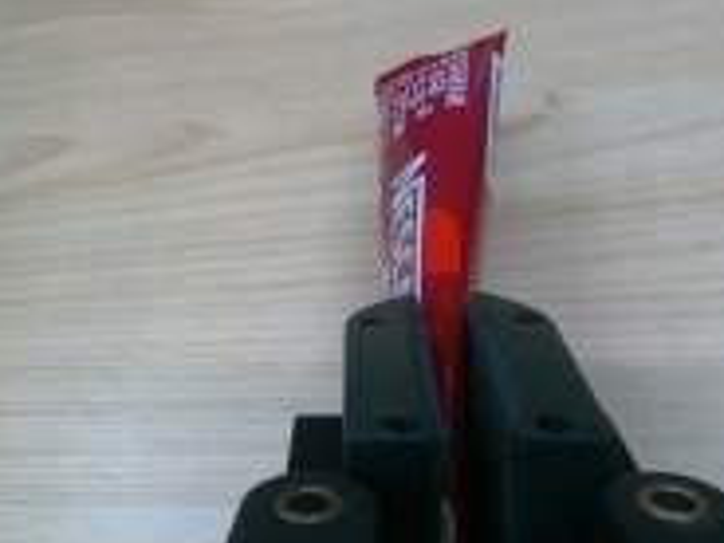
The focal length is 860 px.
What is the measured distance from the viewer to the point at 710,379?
14.4 cm

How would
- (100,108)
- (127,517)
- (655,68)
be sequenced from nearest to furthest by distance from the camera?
(127,517)
(655,68)
(100,108)

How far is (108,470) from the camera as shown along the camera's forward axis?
15.3 cm

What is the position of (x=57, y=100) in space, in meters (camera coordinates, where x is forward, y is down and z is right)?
(0.223, -0.044, -0.079)

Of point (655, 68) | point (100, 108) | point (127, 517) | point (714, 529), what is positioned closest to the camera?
point (714, 529)

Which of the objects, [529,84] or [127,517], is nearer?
[127,517]

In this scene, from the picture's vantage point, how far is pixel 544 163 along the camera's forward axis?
181 mm

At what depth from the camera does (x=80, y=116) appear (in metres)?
0.217

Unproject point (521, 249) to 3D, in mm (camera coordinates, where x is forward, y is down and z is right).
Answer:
(168, -4, 31)

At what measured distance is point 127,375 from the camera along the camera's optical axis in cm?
16.5

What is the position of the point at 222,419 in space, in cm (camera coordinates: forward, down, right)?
(15.5, 2.7, -2.6)

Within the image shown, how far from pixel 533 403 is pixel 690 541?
19 mm

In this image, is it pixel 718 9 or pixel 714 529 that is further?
pixel 718 9

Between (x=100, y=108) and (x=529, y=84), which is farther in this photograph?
(x=100, y=108)

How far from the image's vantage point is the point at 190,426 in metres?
0.155

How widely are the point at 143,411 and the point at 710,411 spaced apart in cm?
10.1

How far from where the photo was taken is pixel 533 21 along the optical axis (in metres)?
0.210

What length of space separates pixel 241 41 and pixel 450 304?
0.138 meters

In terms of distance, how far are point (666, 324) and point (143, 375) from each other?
3.85 inches

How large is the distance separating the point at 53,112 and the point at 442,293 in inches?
5.80

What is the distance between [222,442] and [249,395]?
0.41 inches

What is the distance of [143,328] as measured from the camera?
17.2cm

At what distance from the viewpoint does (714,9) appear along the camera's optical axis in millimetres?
201
